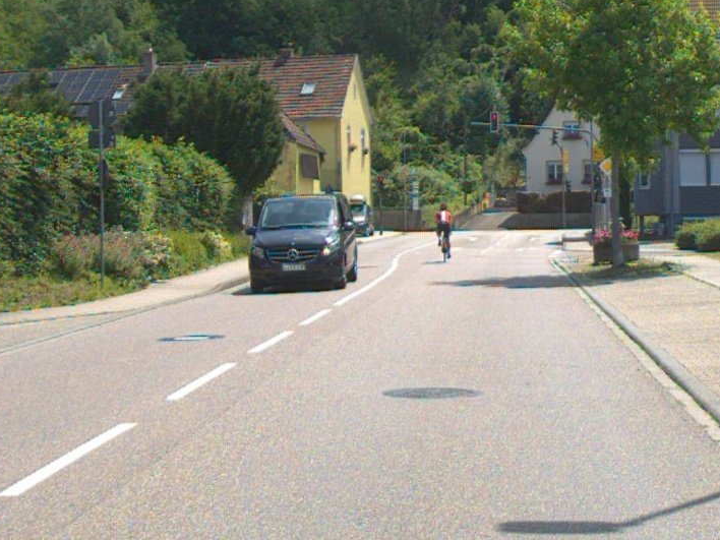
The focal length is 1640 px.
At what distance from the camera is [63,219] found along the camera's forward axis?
3409 centimetres

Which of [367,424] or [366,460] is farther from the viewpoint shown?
[367,424]

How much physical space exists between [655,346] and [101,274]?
17.4 metres

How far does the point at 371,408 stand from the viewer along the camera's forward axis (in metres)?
12.8

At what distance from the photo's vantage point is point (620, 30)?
35.4 m

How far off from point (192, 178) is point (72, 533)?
4017 centimetres

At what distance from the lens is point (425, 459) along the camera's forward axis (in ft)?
33.2

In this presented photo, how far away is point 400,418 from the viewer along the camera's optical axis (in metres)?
12.1

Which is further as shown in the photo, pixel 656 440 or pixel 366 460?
pixel 656 440

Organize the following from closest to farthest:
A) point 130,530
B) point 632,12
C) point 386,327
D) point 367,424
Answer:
point 130,530 < point 367,424 < point 386,327 < point 632,12

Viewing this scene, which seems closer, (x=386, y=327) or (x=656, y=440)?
(x=656, y=440)

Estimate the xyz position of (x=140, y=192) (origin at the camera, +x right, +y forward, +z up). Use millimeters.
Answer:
(-5041, 38726, 1730)

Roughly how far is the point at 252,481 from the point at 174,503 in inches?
29.4

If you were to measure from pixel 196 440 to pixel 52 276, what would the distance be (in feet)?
70.3

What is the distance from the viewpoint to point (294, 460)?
402 inches

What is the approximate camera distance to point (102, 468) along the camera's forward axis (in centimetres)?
999

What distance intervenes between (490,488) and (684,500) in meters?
1.09

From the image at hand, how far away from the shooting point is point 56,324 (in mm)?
24451

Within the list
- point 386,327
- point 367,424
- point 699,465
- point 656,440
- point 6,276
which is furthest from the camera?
point 6,276

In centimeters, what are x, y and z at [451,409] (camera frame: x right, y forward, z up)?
(71, 1272, -102)

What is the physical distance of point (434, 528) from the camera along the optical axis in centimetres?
798

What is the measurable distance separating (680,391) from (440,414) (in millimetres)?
2643

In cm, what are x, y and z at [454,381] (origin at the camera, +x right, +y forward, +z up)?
(85, 1472, -95)
